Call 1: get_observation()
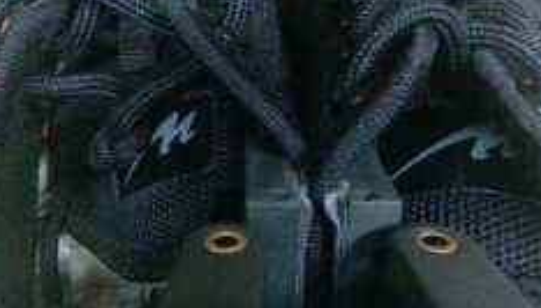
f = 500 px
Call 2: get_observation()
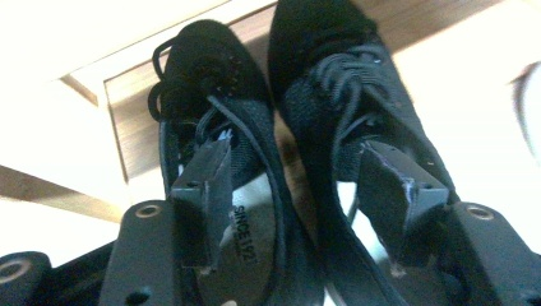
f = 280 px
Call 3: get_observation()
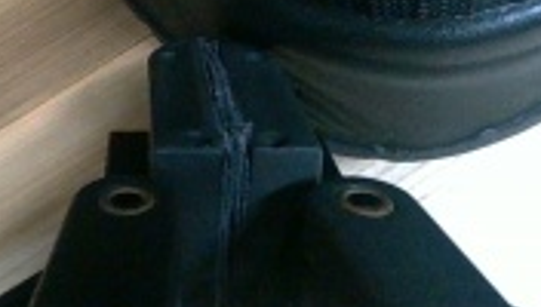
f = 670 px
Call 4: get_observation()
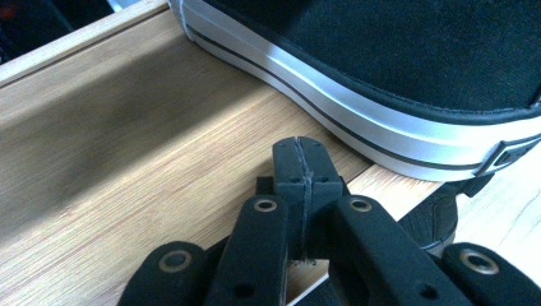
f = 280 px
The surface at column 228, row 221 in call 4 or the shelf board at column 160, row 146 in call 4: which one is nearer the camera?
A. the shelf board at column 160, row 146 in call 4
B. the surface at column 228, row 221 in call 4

B.

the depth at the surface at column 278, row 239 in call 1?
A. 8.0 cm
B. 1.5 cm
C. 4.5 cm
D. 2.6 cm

A.

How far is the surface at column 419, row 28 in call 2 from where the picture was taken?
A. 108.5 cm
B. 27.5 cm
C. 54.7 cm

B.

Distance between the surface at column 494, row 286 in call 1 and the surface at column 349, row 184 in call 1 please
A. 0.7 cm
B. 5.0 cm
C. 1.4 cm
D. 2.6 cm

D.

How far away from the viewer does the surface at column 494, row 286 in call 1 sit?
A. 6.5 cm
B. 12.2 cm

A.

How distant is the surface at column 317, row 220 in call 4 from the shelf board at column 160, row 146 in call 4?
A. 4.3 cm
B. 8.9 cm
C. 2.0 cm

B.

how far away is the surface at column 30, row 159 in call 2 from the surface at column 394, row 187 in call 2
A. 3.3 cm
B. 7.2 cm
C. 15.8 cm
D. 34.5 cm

D.

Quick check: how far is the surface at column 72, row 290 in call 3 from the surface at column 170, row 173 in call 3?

2.1 cm

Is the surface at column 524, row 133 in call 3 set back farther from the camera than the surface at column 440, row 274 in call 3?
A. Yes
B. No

A.

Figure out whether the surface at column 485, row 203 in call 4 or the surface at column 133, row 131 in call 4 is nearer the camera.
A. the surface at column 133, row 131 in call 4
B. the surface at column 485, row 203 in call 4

A.

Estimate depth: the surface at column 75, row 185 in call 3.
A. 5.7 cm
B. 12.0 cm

B.

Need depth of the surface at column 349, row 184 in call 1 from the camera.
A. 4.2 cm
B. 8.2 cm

B.

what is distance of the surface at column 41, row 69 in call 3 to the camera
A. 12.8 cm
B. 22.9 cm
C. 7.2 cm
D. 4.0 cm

A.

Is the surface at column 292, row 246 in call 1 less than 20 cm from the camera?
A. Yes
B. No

A.

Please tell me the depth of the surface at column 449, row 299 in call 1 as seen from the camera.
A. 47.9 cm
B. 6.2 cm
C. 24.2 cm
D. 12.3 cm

B.

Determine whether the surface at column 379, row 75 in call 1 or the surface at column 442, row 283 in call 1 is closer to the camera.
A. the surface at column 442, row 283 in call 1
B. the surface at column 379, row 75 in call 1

A.

